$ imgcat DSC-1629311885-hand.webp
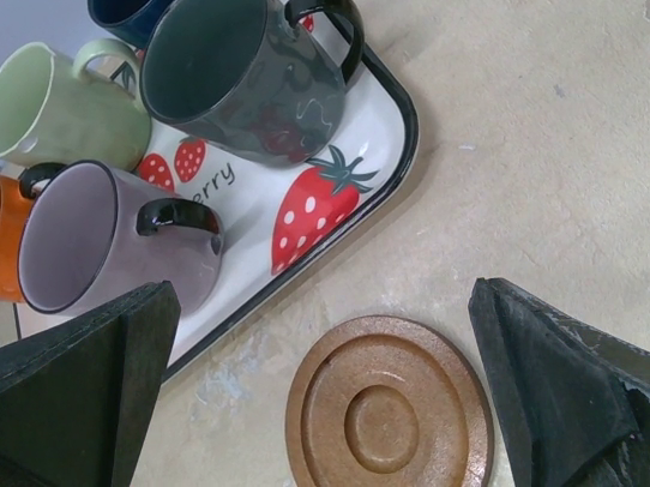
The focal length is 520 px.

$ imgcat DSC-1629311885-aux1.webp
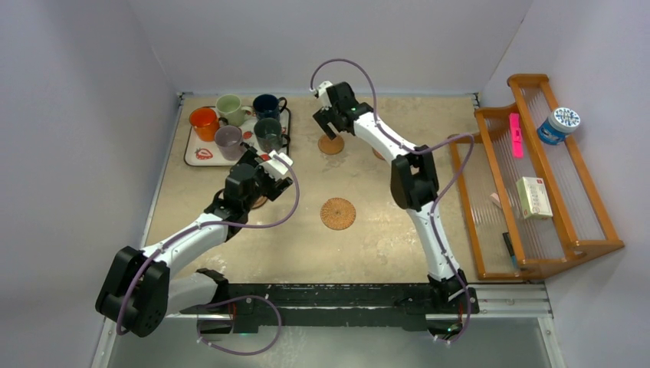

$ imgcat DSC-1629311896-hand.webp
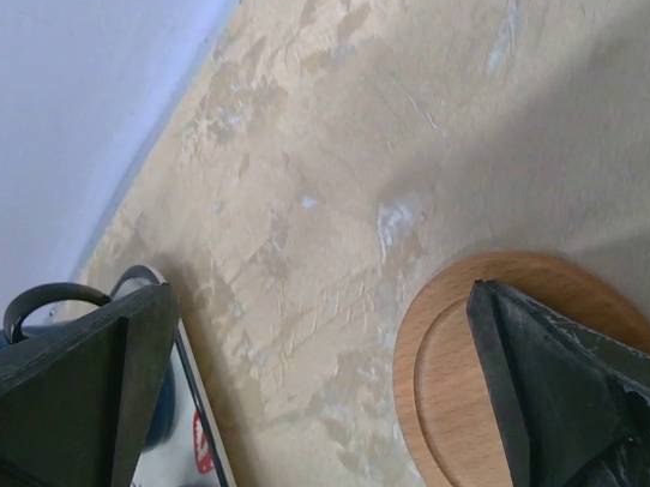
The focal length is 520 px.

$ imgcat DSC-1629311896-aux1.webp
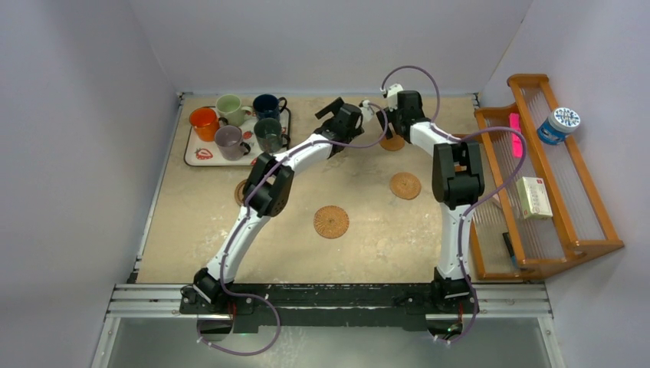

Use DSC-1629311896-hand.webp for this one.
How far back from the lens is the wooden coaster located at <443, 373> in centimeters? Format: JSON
{"answer_cm": 16.6}
